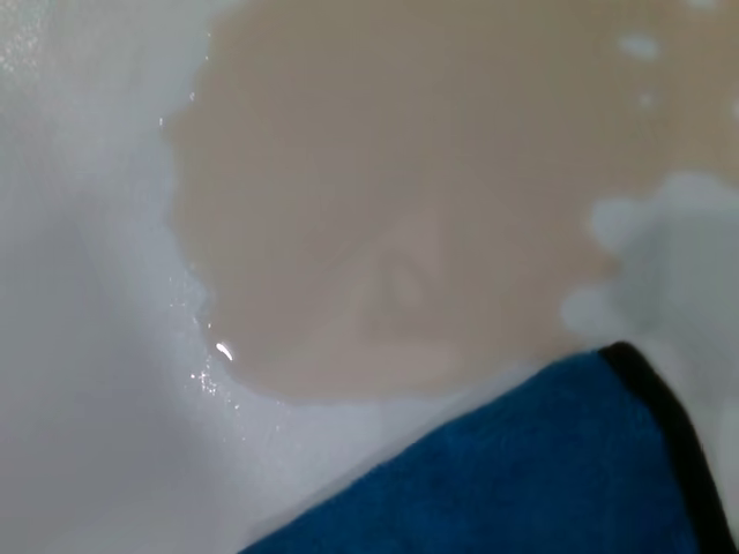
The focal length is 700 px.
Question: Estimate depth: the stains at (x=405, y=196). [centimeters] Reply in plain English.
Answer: The stains at (x=405, y=196) sits about 19.8 cm away.

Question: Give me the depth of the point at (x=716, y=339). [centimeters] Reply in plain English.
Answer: Maybe 19.4 cm.

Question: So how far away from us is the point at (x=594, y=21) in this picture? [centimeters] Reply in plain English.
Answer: Depth: 19.9 cm.

